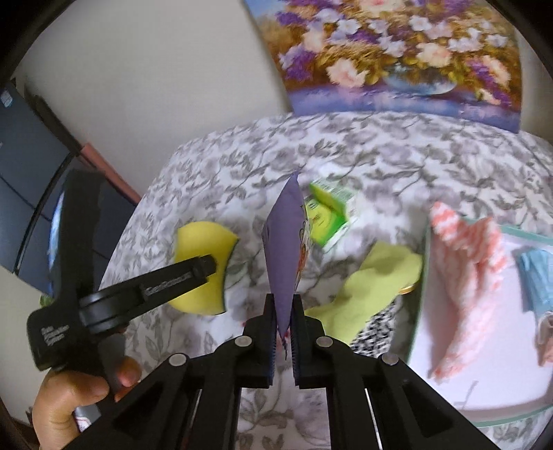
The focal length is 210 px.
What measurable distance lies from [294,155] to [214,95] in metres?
0.39

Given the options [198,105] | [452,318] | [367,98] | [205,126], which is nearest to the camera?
[452,318]

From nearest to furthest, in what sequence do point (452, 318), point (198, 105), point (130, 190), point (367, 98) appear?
point (452, 318)
point (367, 98)
point (198, 105)
point (130, 190)

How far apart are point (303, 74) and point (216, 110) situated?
0.34 metres

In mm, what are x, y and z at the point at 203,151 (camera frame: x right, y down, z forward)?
(-233, -282, 573)

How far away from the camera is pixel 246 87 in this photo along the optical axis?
1.566 feet

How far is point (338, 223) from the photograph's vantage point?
0.847 feet

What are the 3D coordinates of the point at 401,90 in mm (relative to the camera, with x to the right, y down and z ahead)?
(255, -324, 306)

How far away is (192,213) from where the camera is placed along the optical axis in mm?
431

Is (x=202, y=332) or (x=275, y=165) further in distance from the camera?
(x=275, y=165)

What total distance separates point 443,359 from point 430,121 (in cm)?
43.1

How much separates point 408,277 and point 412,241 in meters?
0.07

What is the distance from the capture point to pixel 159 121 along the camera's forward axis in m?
0.66

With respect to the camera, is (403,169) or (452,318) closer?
(452,318)

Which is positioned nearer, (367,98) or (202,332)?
(202,332)

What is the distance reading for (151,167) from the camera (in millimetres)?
967

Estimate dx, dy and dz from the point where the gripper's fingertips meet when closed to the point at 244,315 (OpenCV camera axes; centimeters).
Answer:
(-4.8, 5.9, 14.3)

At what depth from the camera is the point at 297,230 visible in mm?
112

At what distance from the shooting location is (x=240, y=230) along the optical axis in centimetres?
34.6

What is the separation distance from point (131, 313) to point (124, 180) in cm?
162.0

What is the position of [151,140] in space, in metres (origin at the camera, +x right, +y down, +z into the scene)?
(-0.597, -0.478, 0.768)

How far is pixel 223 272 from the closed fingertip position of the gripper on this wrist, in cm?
9.8

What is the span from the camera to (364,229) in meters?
0.26

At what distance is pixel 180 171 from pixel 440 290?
2.234 feet

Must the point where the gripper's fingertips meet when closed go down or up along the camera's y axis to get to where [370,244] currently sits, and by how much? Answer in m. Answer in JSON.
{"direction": "up", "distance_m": 0.036}

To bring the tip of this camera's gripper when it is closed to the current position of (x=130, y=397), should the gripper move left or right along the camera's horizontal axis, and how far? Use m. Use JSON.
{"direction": "left", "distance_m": 0.050}

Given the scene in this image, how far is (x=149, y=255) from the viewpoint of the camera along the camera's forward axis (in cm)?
42.6
